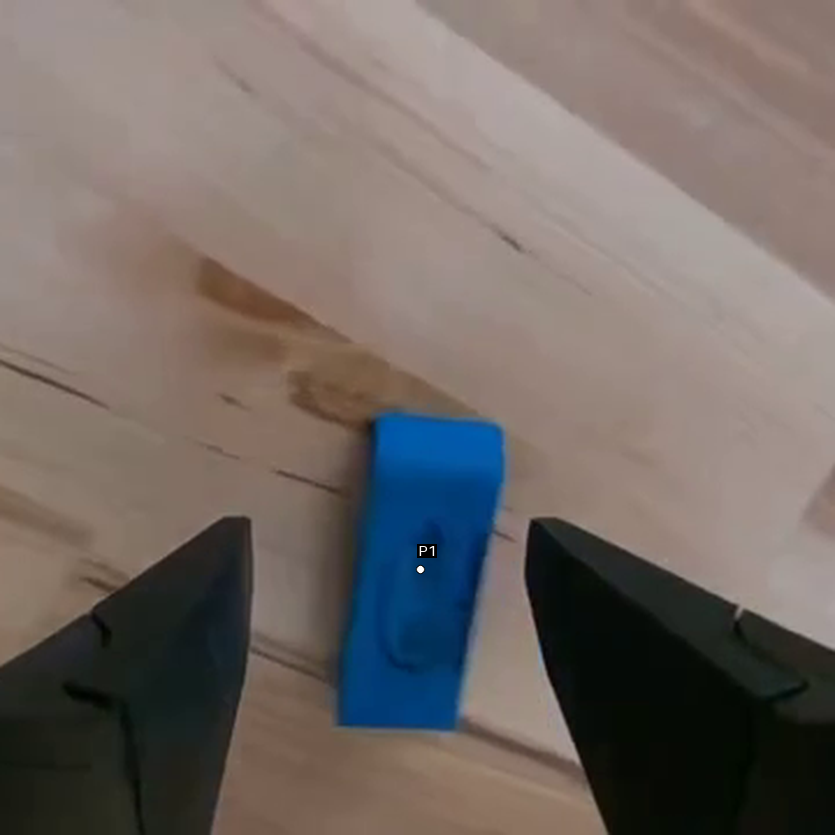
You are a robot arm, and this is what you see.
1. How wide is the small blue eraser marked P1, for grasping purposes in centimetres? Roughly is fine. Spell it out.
two centimetres
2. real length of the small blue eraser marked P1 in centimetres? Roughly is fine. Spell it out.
five centimetres
